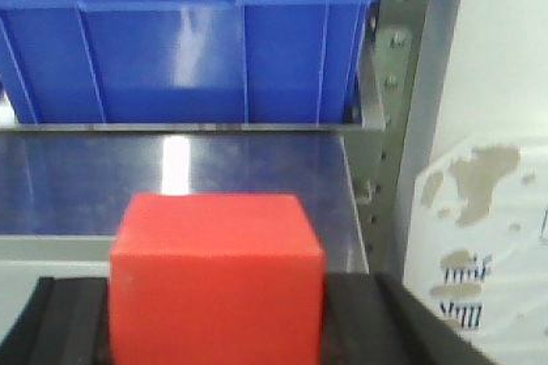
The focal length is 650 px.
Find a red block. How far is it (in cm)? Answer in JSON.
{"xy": [217, 280], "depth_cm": 10.0}
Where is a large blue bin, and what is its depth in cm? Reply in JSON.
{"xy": [226, 18], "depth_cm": 51.9}
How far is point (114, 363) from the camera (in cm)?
10.3
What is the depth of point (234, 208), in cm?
12.0
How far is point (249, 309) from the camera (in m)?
0.10
